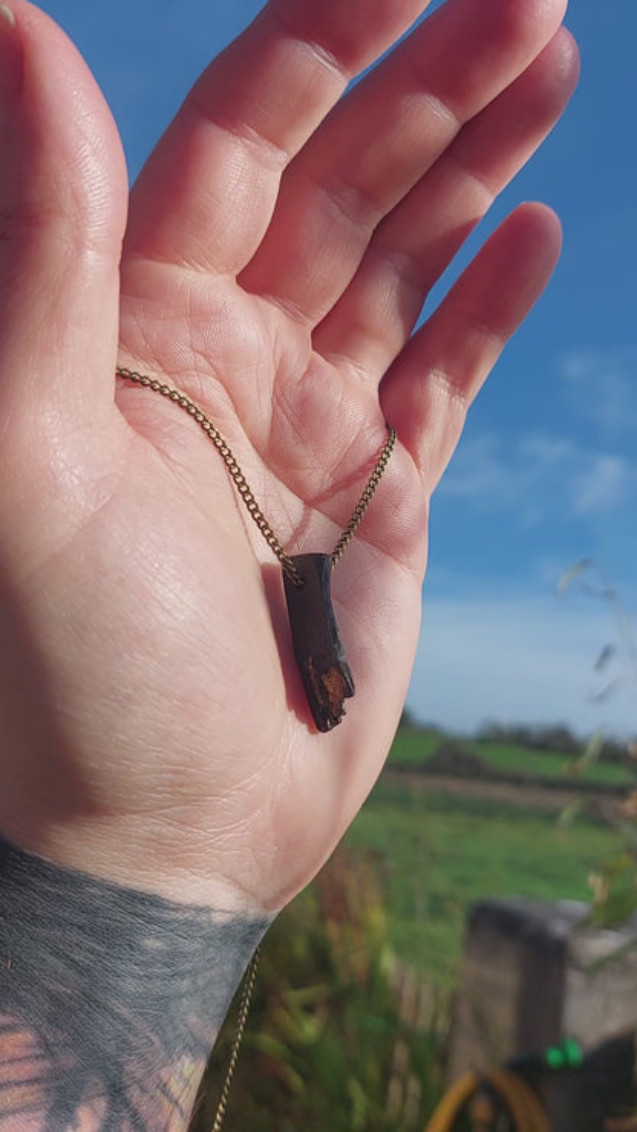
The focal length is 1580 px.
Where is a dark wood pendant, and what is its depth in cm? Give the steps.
Position in the image: (317, 640)
Edge pixels: (305, 554), (331, 728)
Apparent size = sqrt((331 - 305)**2 + (728 - 554)**2) = 176 px
Physical size ~ 3.1 cm
Depth = focal length * physical size / apparent size = 1580 * 3.1 / 176 = 27.8 cm
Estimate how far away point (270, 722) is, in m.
0.27
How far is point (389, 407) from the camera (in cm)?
33.4
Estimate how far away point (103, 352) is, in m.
0.25
